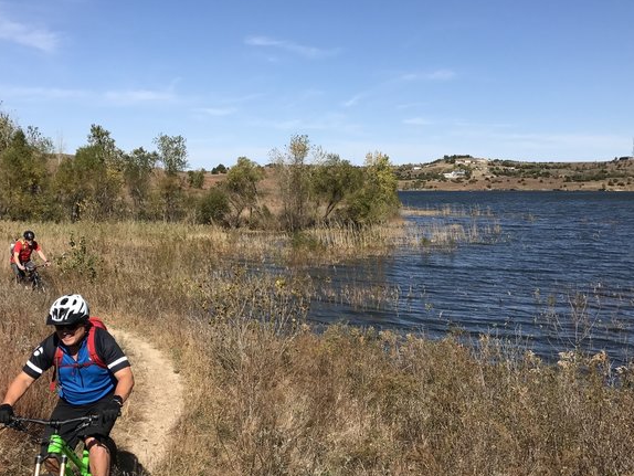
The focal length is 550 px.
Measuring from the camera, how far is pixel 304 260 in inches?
1246

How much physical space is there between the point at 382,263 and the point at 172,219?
17338 millimetres

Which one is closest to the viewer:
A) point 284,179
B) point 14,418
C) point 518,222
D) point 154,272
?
point 14,418

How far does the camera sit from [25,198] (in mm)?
39418

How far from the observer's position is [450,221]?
59599mm

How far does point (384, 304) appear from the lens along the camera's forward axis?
21.0 metres

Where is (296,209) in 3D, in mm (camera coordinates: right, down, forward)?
(-1736, -2388, 46732)

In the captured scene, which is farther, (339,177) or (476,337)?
(339,177)

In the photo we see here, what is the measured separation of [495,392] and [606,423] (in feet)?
6.20

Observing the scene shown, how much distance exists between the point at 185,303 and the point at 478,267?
750 inches

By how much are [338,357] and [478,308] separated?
1079 cm

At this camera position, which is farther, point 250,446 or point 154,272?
point 154,272

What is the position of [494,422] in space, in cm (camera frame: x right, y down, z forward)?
(221, 230, 672)

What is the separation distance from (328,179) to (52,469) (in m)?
41.9

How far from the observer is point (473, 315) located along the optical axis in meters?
19.2

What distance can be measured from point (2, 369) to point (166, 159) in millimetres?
54184

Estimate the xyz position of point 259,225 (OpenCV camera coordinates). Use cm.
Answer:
(-511, -103, 4842)

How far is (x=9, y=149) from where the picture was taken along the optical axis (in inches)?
1569

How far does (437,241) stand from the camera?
39.9 metres

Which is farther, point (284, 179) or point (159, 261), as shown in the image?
point (284, 179)

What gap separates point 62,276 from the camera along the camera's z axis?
16212mm

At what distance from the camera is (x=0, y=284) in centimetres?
1242

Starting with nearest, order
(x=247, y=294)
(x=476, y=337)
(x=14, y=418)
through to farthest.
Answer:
(x=14, y=418) < (x=247, y=294) < (x=476, y=337)
